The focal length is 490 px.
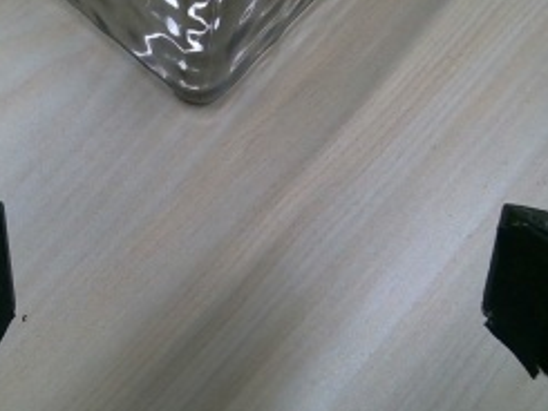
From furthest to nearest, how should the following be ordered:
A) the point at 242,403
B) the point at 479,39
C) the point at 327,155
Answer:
the point at 479,39 → the point at 327,155 → the point at 242,403

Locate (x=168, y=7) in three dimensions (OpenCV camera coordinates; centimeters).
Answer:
(-2.6, -4.8, 11.4)

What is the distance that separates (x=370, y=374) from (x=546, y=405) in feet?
0.184

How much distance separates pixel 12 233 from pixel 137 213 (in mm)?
40

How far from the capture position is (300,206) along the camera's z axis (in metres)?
0.161

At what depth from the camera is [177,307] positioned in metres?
0.147

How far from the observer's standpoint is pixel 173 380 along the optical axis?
14.3 cm

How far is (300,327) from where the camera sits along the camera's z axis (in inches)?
6.03

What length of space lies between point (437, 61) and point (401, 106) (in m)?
0.023

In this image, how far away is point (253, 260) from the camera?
0.507 ft

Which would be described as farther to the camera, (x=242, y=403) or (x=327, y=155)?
(x=327, y=155)

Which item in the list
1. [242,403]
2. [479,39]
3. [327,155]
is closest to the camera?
[242,403]

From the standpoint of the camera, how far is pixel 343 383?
6.00 inches

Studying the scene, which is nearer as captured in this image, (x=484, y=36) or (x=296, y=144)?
(x=296, y=144)

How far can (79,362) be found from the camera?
0.454ft

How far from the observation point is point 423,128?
0.575 feet

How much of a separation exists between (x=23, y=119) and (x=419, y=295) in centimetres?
14.1

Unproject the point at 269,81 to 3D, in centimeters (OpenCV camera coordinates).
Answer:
(-0.2, -4.3, 16.8)

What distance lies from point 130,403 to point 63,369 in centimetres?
2.2

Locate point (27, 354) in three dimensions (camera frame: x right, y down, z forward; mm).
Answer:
(-73, 44, 136)

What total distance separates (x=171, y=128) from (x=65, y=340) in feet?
0.244

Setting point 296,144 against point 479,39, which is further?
point 479,39

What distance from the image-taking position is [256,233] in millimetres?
156
